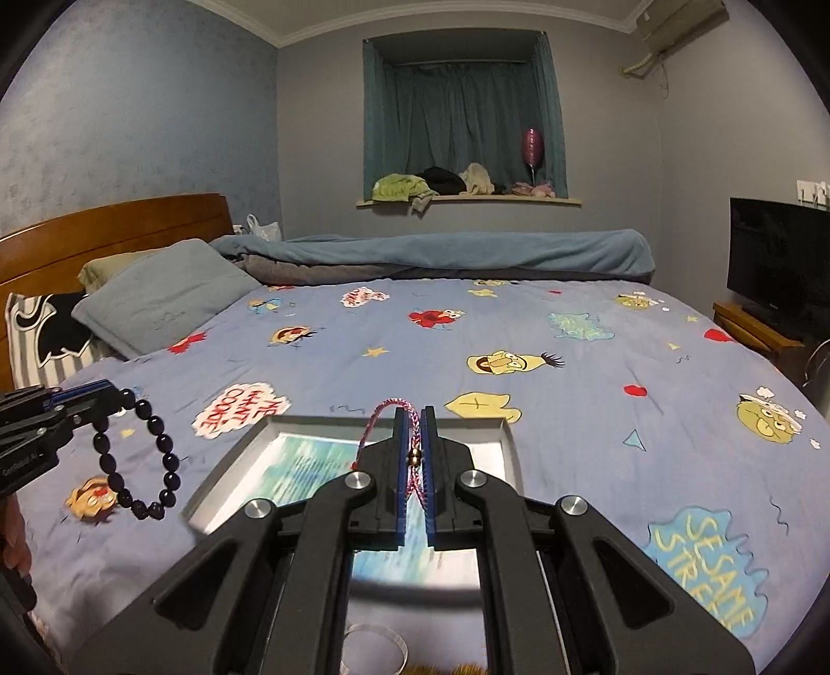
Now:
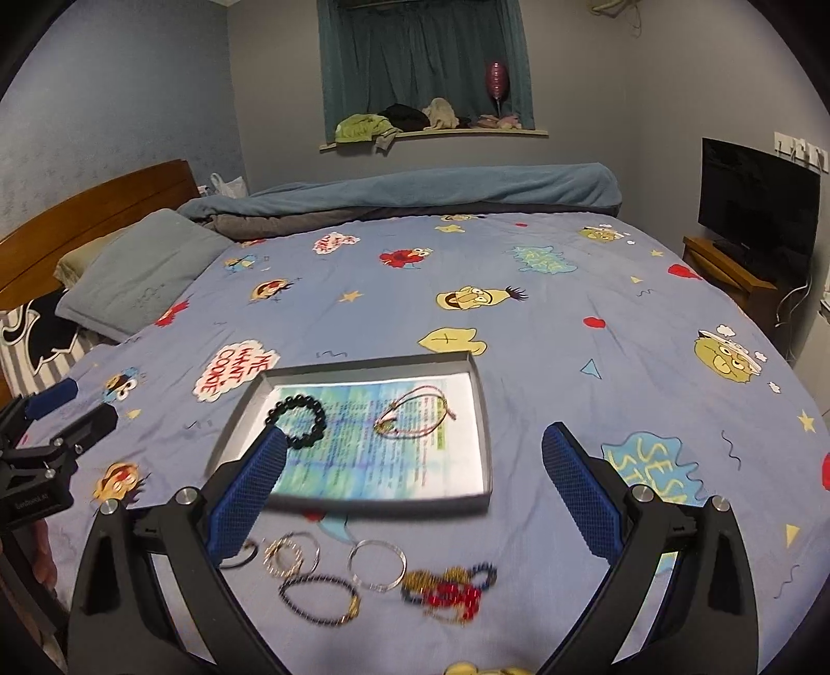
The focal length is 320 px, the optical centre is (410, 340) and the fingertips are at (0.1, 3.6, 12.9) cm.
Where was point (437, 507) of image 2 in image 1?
[455, 595]
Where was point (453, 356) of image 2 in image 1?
[484, 423]
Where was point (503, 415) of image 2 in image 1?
[539, 488]
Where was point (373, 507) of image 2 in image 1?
[376, 586]
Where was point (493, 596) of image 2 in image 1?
out of view
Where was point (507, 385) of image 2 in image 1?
[543, 455]
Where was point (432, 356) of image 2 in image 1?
[460, 422]
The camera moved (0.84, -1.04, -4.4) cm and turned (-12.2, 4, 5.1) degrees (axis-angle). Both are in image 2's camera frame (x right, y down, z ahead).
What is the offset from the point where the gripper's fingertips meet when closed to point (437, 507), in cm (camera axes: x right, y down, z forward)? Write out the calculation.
In image 1: (455, 595)
Lens distortion: too large to triangulate
Depth ≈ 24.0 cm
Right of the camera ≈ 2.2 cm
Down from the camera ≈ 13.9 cm
Offset = (right, down, depth) - fingertips = (2.2, 13.9, 24.0) - (0.1, 3.6, 12.9) = (2.1, 10.3, 11.1) cm
Between the fingers? no
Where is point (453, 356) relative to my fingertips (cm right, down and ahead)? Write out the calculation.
In image 1: (484, 423)
Lens distortion: too large to triangulate
Depth ≈ 38.5 cm
Right of the camera = (x - centre x) · depth / focal length = (453 - 410) · 38.5 / 320 = 5.2 cm
Down from the camera = (y - centre y) · depth / focal length = (356 - 340) · 38.5 / 320 = 1.9 cm
Offset = (right, down, depth) - fingertips = (5.2, 1.9, 38.5) - (0.1, 3.6, 12.9) = (5.1, -1.7, 25.6) cm
Between the fingers? no
